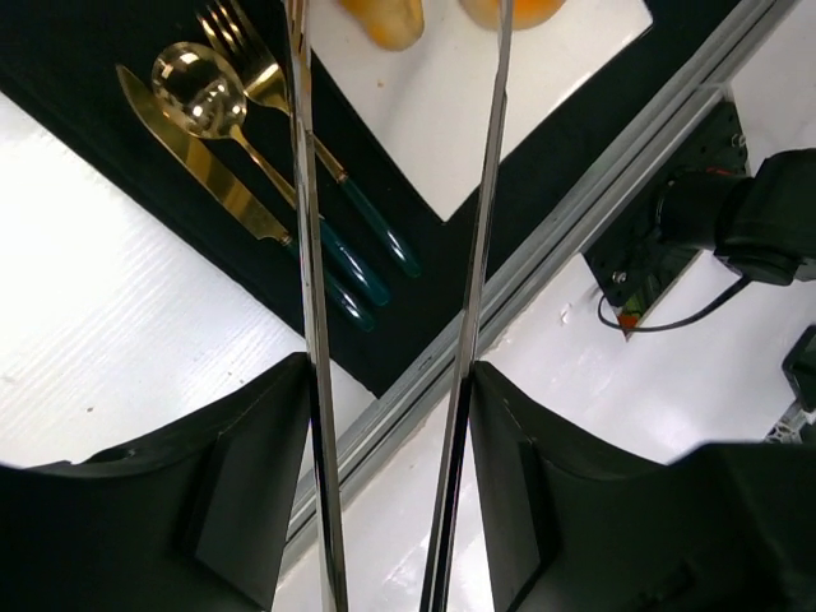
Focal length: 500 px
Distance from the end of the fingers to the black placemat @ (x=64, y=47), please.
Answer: 210 mm
